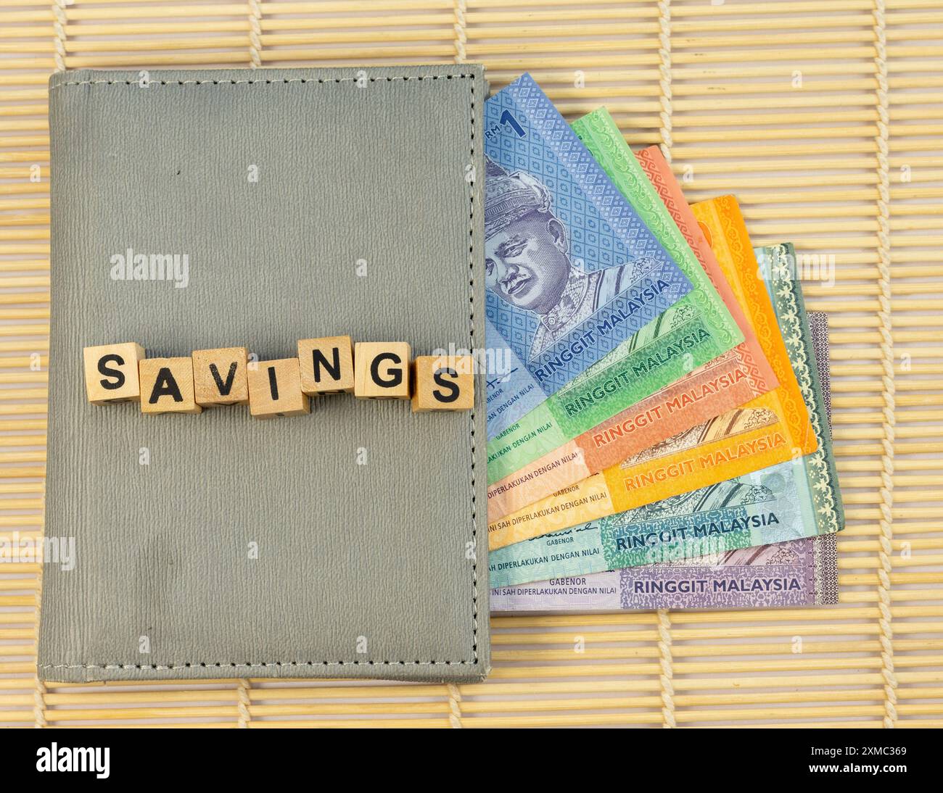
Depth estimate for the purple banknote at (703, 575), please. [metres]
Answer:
0.27 m
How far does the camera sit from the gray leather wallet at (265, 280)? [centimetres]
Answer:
26 cm
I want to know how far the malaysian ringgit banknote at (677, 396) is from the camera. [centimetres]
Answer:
27 cm
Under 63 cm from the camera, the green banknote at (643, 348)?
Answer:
Yes
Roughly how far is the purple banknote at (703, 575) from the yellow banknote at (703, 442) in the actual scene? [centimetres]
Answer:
3 cm
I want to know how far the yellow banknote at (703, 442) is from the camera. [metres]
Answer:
0.27 m
